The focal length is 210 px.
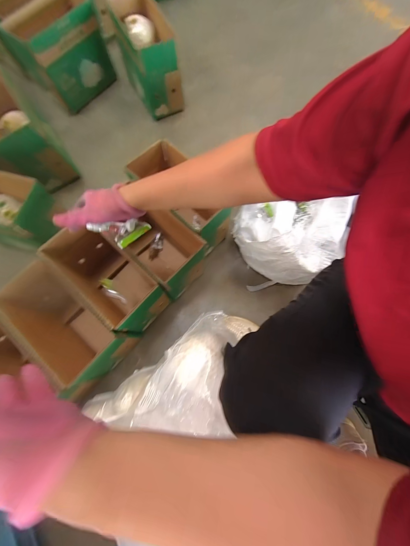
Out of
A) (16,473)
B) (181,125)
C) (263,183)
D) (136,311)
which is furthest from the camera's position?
(181,125)

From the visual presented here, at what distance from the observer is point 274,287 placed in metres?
0.69

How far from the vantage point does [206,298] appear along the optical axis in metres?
0.68

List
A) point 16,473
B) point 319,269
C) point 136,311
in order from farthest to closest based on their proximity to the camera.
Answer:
point 319,269
point 136,311
point 16,473

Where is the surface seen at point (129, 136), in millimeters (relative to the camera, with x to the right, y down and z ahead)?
(-303, -553, 888)

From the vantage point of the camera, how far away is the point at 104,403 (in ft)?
1.72

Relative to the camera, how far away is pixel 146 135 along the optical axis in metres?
0.88

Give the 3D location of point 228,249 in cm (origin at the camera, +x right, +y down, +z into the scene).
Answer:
(8.4, -7.9, 73.4)

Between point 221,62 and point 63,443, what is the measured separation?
1.33 meters

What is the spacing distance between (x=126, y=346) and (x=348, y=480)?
0.54 m

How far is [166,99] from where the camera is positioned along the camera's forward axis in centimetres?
82.3

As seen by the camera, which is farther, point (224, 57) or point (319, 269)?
point (224, 57)

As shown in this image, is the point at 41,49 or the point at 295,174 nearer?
the point at 295,174

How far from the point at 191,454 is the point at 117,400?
0.44m

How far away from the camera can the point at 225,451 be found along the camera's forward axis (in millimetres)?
175

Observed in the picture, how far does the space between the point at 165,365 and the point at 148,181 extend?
355 mm

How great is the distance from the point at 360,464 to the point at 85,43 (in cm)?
124.4

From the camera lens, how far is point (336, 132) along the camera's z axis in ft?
0.58

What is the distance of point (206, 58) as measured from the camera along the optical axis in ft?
3.13

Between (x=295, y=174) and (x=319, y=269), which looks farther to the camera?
(x=319, y=269)

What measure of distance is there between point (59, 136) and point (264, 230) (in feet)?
2.90

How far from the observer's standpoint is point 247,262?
2.301ft

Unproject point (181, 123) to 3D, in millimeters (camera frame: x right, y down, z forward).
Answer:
(-90, -584, 851)
